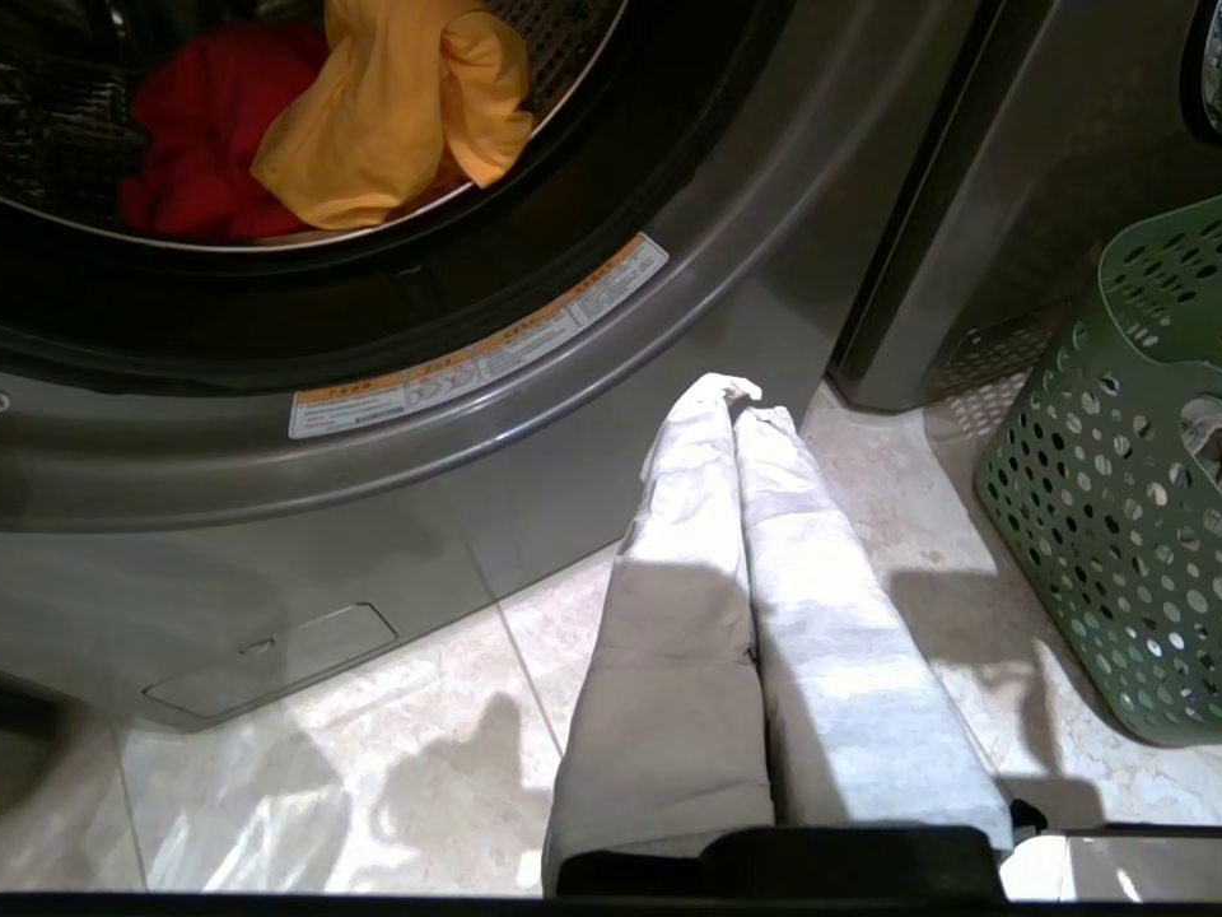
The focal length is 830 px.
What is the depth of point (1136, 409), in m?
0.53
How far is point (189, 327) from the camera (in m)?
0.37
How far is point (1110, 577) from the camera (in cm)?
62.3
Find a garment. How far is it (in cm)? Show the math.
Pixel: (407, 112)
Endpoints: (281, 114), (530, 114)
Apparent span = 530 - 281 = 249 px
True span ≈ 12.7 cm
Distance from the camera = focal length × true span / apparent span = 830 × 12.7 / 249 = 42.3 cm
